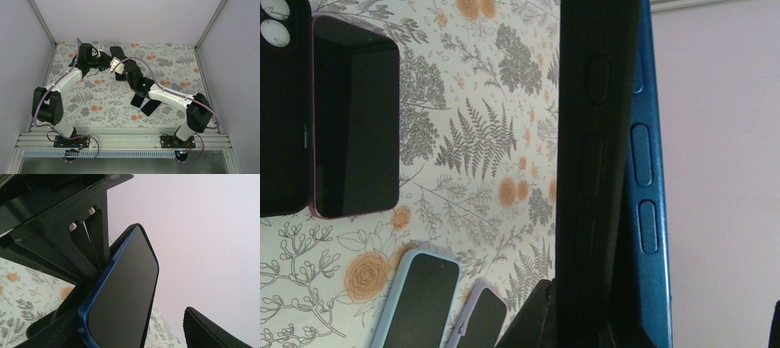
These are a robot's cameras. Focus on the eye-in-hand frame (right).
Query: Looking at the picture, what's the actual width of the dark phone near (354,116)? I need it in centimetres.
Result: 6.6 cm
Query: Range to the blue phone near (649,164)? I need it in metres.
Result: 0.075 m
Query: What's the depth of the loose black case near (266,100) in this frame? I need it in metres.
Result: 0.217 m
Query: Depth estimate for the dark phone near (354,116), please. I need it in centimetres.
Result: 26.7 cm
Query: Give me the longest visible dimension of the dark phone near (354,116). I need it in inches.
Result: 5.7 in
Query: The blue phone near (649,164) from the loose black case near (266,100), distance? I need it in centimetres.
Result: 25.6 cm
